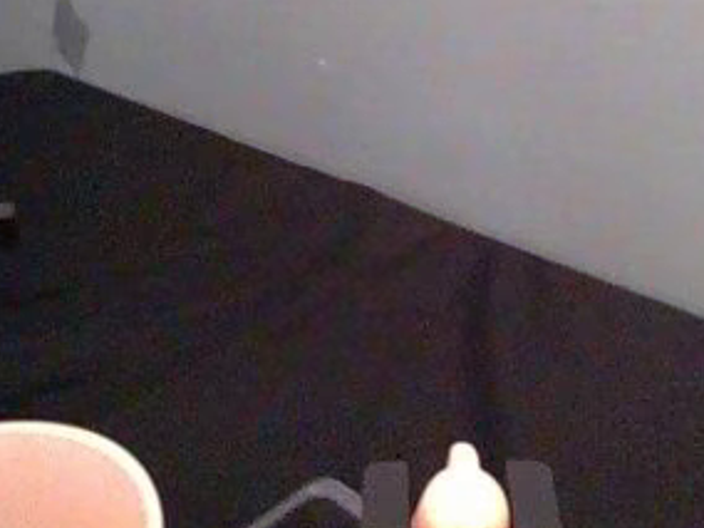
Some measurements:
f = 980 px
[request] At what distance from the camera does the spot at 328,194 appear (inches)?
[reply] The depth is 24.3 inches.
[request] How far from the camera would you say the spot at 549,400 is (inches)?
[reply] Approximately 16.9 inches.
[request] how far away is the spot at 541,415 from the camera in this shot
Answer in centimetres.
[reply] 42.2 centimetres from the camera.
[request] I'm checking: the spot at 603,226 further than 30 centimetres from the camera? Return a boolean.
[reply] true
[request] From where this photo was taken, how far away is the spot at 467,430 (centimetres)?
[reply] I'd estimate 41.9 centimetres.
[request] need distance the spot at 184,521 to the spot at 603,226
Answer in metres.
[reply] Close to 0.253 metres.
